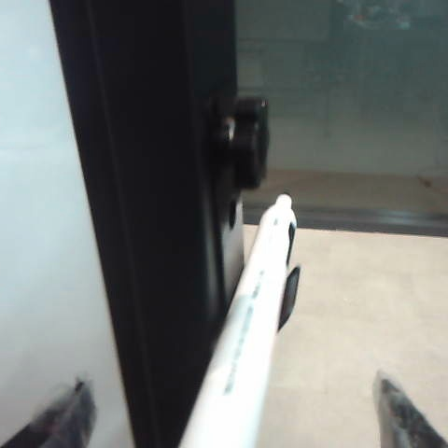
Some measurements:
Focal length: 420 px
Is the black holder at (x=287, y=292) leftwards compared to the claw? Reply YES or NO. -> NO
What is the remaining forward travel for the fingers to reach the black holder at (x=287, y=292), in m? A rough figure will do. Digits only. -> 0.04
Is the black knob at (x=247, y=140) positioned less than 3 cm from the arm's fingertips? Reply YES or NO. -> NO
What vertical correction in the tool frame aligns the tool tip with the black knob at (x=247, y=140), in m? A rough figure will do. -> up 0.05
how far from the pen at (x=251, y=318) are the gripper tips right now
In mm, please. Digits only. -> 22
